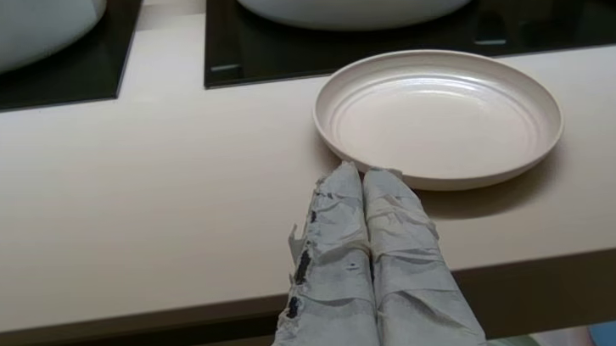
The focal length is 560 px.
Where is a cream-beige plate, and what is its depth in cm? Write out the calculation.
Location: (439, 116)
Opposite edges: (315, 120), (562, 120)
Span in pixels = 562 - 315 = 247 px
Actual span ≈ 19.2 cm
Depth = focal length · actual span / span in pixels = 560 · 19.2 / 247 = 43.5 cm
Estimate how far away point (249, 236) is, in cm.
37.4
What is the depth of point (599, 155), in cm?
42.7
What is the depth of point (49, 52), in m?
0.590
